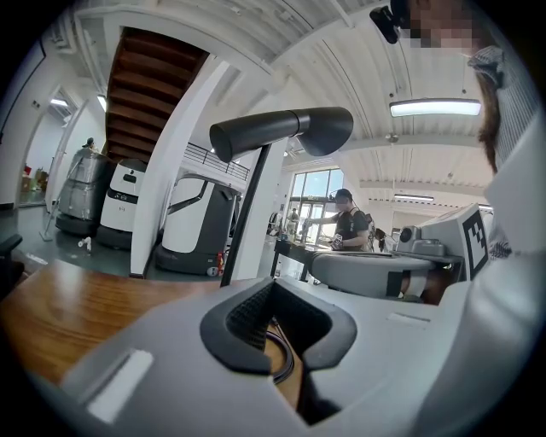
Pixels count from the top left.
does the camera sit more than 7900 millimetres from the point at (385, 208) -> No
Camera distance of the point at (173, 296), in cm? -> ~31.9 centimetres
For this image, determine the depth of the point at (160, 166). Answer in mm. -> ~755 millimetres
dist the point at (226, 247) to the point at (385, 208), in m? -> ~6.283 metres
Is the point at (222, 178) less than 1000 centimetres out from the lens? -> Yes
